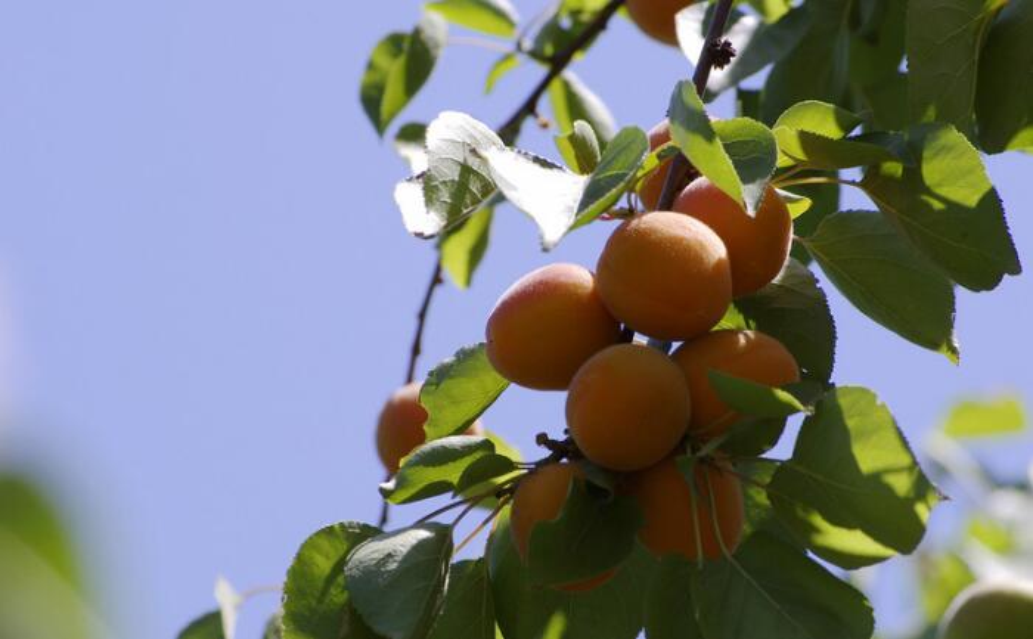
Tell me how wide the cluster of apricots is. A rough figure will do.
About 10cm.
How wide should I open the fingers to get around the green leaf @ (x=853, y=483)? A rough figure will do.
It measures about 6cm.
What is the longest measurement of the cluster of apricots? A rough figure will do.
I'd guess 16cm.
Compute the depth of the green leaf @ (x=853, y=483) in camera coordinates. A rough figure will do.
The green leaf @ (x=853, y=483) sits about 64cm away.
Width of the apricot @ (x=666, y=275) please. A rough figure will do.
I'd estimate 4cm.
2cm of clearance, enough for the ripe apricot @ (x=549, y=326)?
nope
